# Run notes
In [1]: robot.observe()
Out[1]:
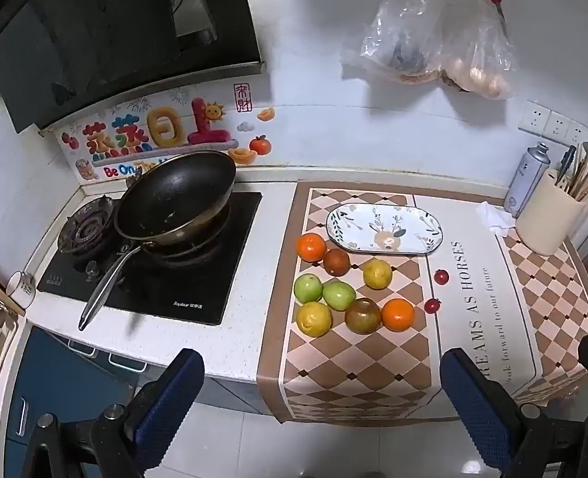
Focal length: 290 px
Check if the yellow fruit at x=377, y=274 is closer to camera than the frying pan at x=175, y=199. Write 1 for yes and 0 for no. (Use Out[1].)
1

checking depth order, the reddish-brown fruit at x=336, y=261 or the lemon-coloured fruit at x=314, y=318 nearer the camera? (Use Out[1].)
lemon-coloured fruit

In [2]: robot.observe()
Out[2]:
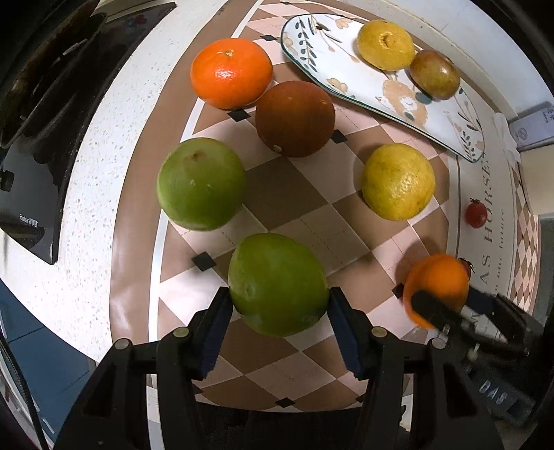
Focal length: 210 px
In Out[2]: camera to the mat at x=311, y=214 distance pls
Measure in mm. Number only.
154

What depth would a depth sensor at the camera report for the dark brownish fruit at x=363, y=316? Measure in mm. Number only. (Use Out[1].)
460

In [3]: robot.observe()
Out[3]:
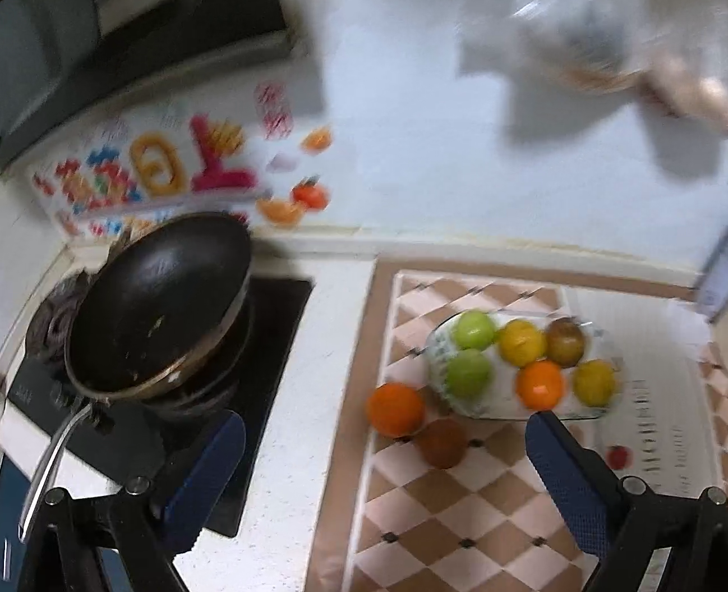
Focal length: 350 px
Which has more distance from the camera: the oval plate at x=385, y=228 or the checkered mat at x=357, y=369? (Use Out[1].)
oval plate

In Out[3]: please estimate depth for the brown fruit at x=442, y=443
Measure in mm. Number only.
315

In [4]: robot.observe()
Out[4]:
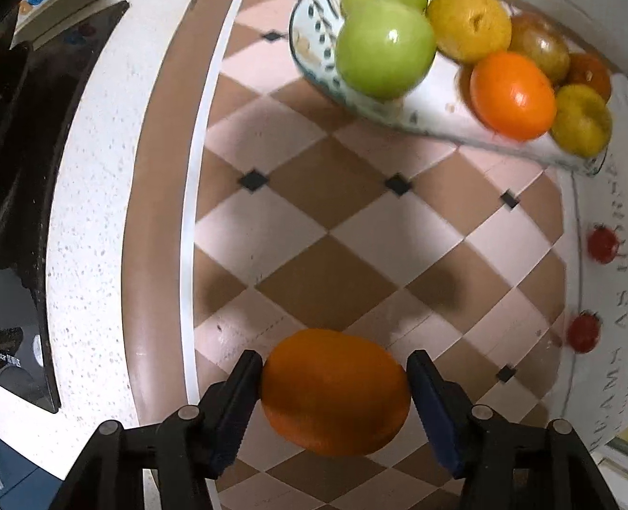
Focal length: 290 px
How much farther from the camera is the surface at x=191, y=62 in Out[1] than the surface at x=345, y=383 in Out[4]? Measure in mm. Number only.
417

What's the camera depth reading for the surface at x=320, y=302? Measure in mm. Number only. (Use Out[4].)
153

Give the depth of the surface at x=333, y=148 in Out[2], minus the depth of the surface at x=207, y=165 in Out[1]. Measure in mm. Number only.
-533

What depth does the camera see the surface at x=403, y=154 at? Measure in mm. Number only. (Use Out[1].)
709

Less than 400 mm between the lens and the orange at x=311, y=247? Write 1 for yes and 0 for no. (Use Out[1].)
0

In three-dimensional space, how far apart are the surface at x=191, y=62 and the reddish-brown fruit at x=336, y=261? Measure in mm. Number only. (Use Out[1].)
533

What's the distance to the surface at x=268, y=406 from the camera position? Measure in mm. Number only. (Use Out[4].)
100

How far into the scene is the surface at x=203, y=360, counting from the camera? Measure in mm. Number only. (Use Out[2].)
64

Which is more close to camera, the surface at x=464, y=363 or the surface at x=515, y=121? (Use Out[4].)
surface at x=515, y=121

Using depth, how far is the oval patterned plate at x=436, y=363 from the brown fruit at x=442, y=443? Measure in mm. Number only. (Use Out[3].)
115

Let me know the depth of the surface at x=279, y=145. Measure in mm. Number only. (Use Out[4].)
160

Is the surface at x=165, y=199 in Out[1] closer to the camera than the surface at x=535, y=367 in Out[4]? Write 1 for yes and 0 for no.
0

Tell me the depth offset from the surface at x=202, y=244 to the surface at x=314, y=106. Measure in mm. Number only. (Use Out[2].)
-39

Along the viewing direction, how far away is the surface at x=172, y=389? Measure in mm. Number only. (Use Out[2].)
44

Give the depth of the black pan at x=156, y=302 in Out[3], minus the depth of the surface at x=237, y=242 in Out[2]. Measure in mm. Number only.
317

